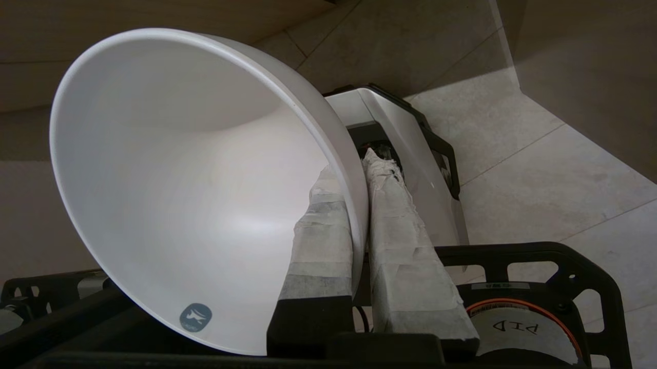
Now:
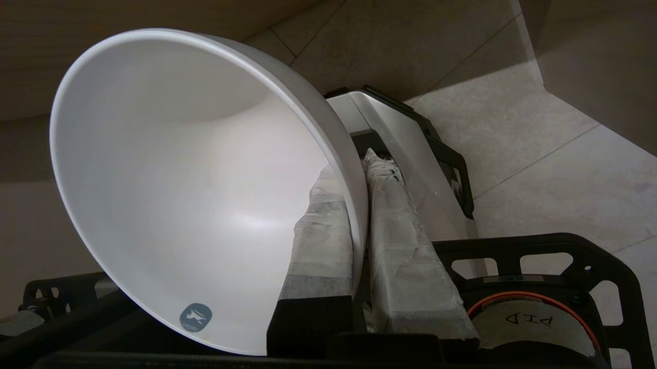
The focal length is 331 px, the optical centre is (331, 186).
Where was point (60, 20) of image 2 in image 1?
[143, 20]
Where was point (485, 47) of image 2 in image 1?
[472, 54]
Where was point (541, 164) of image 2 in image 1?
[517, 156]
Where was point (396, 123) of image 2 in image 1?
[396, 115]
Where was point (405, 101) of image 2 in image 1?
[404, 98]
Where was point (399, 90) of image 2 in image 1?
[398, 89]
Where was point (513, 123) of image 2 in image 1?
[495, 120]
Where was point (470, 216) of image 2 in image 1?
[456, 198]
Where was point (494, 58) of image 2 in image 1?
[479, 64]
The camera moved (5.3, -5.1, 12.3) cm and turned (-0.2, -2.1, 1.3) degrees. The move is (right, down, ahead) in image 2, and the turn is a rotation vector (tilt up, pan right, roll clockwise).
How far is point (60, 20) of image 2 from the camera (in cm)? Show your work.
In image 1: (143, 20)
Lens distortion: small
With the camera's turn undone = (143, 20) rotated by (0.2, 2.1, -1.3) degrees = (155, 26)
Parallax in x = 155 - 60 = 95 px
Pixels from centre = 155 - 331 = -176 px
Depth = (focal length × move right - pixels from centre × move ahead) / parallax = (331 × 5.3 - (-176) × 12.3) / 95 = (1754.3 - (-2164.8)) / 95 = 3919.1 / 95 = 41.3 cm
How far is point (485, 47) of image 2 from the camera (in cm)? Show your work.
In image 1: (472, 54)
Lens distortion: small
With the camera's turn undone = (472, 54) rotated by (0.2, 2.1, -1.3) degrees = (484, 47)
Parallax in x = 484 - 485 = -1 px, too small to triangulate
Estimated depth ≈ 81.2 cm
